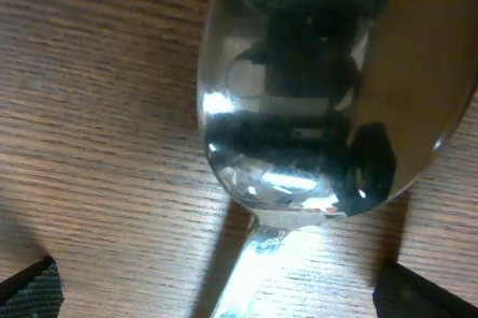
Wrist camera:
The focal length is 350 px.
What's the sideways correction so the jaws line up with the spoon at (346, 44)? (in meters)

0.021 m to the right

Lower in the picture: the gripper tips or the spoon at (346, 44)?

the gripper tips

